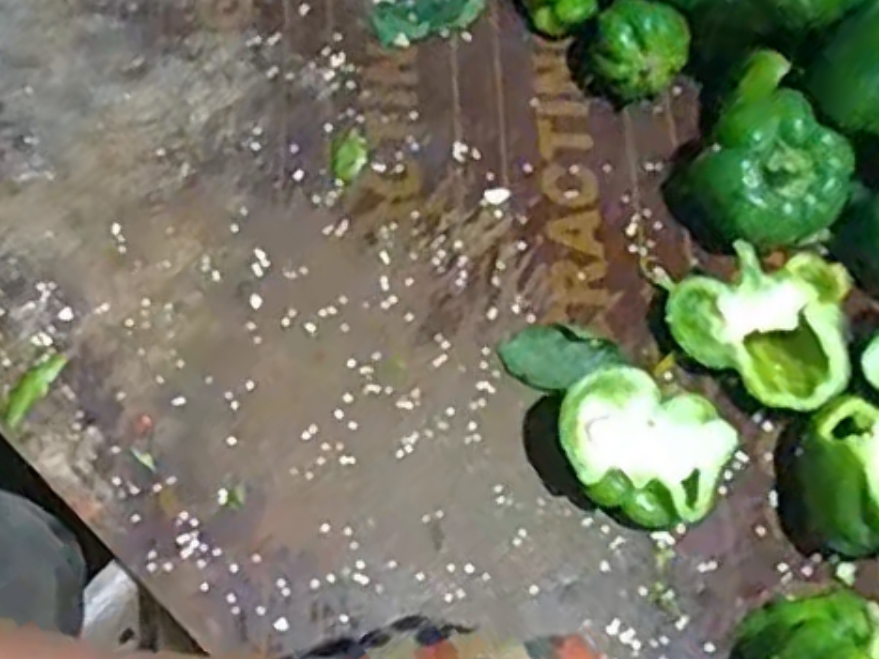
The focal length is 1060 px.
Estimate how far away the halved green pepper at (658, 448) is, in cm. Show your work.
Endpoints: (558, 408), (722, 481)
Real size ≈ 8.6 cm
Size in the image = sqrt((722 - 558)^2 + (481 - 408)^2) = 180 px
Distance from the camera = focal length * real size / size in the image = 1060 * 8.6 / 180 = 50.6 cm
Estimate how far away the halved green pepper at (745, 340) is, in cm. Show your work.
Endpoints: (662, 319), (847, 321)
Real size ≈ 9.3 cm
Size in the image = sqrt((847 - 662)^2 + (321 - 319)^2) = 185 px
Distance from the camera = focal length * real size / size in the image = 1060 * 9.3 / 185 = 53.3 cm
